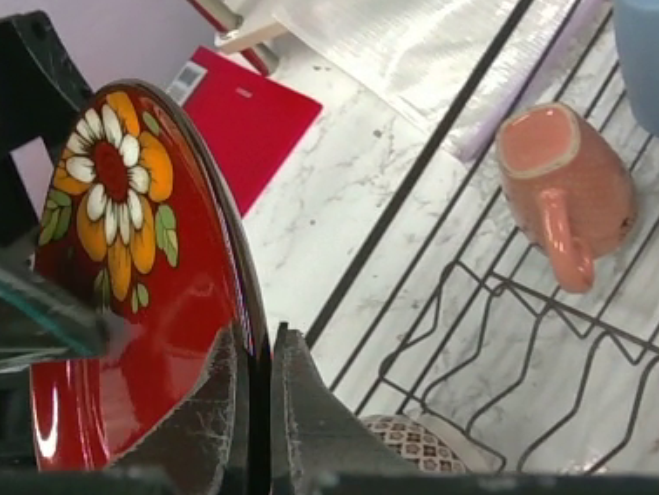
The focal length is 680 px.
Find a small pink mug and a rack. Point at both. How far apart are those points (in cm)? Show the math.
Small pink mug: pixel (565, 182), depth ≈ 34.6 cm
Rack: pixel (638, 377), depth ≈ 38.1 cm
Difference in the image plane ≈ 12.0 cm
Depth difference = 38.1 - 34.6 = 3.5 cm
Distance = sqrt(difference in the image plane^2 + depth difference^2) = sqrt(12.0^2 + 3.5^2) = 12.5 cm
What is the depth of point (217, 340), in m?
0.13
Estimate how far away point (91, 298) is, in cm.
22.5
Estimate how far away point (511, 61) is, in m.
0.51
